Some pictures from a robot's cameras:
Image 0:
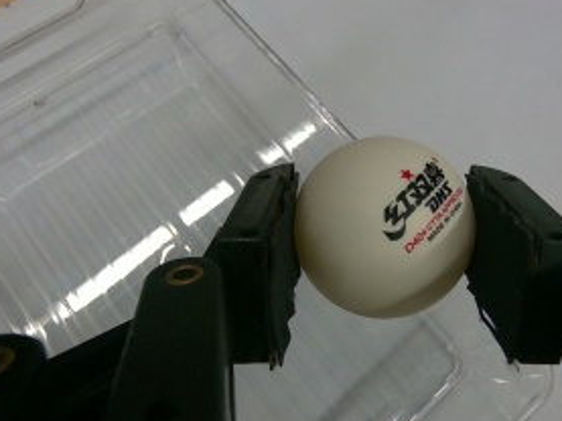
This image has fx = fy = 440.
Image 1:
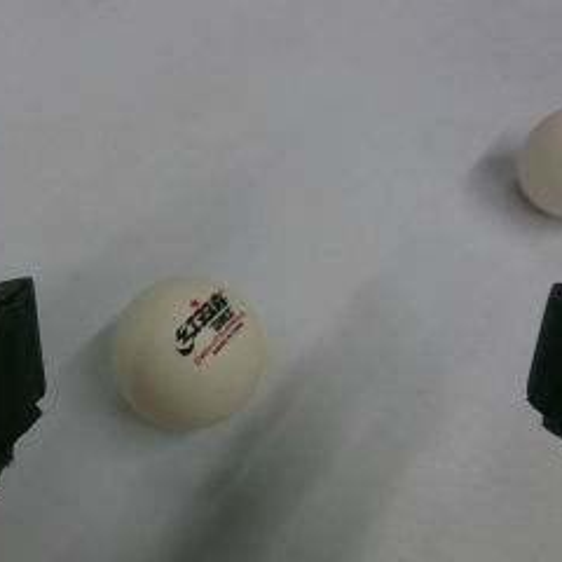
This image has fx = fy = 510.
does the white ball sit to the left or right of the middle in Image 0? right
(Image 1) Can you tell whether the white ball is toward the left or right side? left
